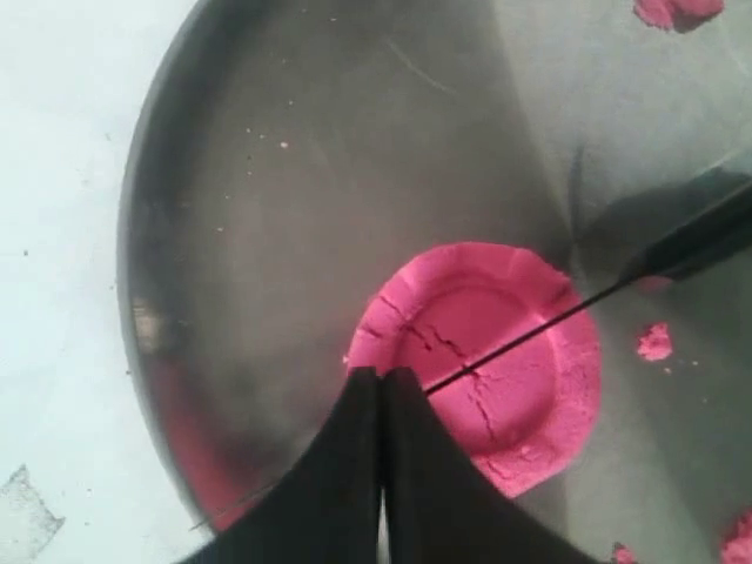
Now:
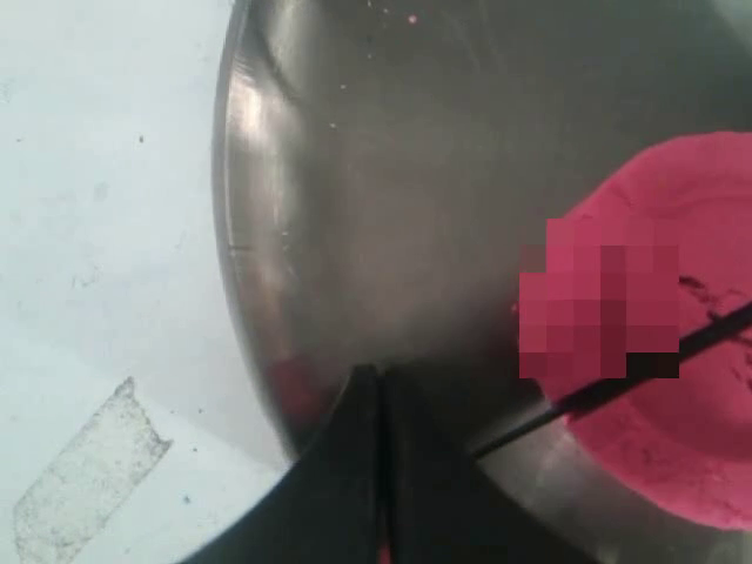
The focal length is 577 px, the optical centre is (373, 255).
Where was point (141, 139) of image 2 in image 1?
[26, 253]
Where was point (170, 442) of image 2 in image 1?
[64, 519]
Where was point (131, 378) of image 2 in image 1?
[24, 466]
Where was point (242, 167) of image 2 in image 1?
[122, 277]
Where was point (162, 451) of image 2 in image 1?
[57, 528]
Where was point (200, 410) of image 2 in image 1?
[89, 489]
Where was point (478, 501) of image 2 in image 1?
on the gripper
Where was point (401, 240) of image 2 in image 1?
[258, 336]
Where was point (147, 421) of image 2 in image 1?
[41, 502]
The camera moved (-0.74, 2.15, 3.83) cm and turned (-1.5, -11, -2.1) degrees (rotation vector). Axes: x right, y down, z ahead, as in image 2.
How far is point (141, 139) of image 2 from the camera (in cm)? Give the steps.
Match in image 1: (26, 253)
Lens distortion: small
With the camera's turn undone = (26, 253) rotated by (1.5, 11, 2.1) degrees = (163, 229)
Parallax in y = 229 - 139 = 90 px
Pixels from centre = 229 - 255 = -26 px
Depth = (focal length · move down - pixels from centre · move ahead) / parallax = (577 · 2.15 - (-26) · 3.83) / 90 = (1240.55 - (-99.58)) / 90 = 1340.13 / 90 = 14.9 cm
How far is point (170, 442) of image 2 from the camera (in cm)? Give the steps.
Match in image 1: (64, 519)
Lens distortion: small
With the camera's turn undone = (64, 519) rotated by (1.5, 11, 2.1) degrees = (189, 473)
Parallax in y = 473 - 442 = 31 px
Pixels from centre = 473 - 255 = 218 px
Depth = (focal length · move down - pixels from centre · move ahead) / parallax = (577 · 2.15 - 218 · 3.83) / 31 = (1240.55 - 834.94) / 31 = 405.61 / 31 = 13.1 cm
